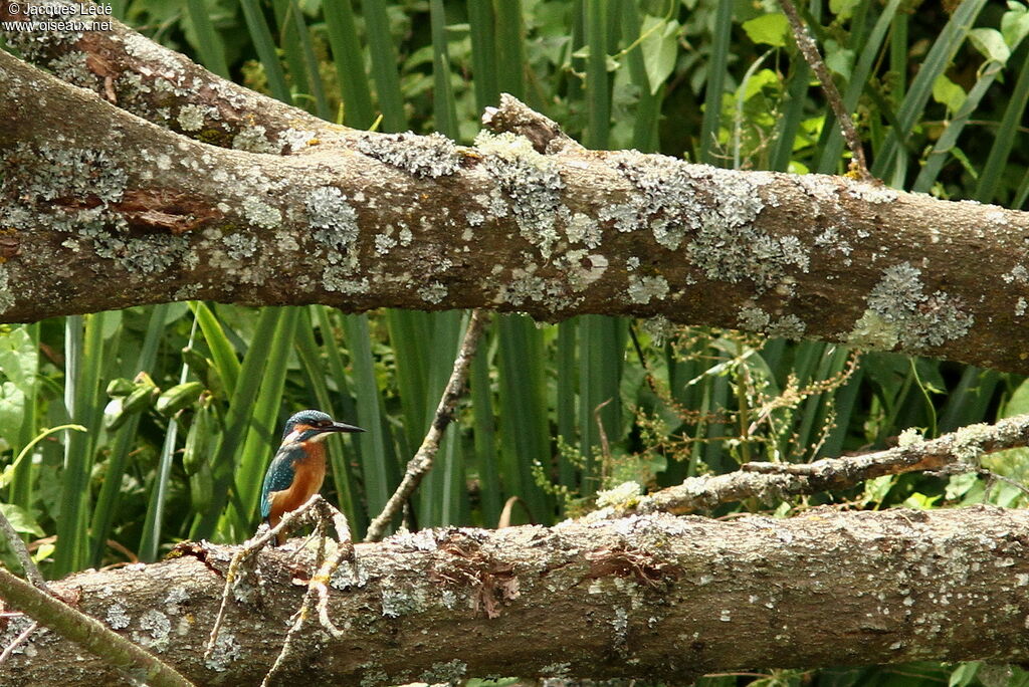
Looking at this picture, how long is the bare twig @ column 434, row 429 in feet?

~0.8 ft

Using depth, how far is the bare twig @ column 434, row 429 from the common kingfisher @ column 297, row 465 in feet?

~1.2 ft

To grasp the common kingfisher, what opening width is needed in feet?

~0.2 ft

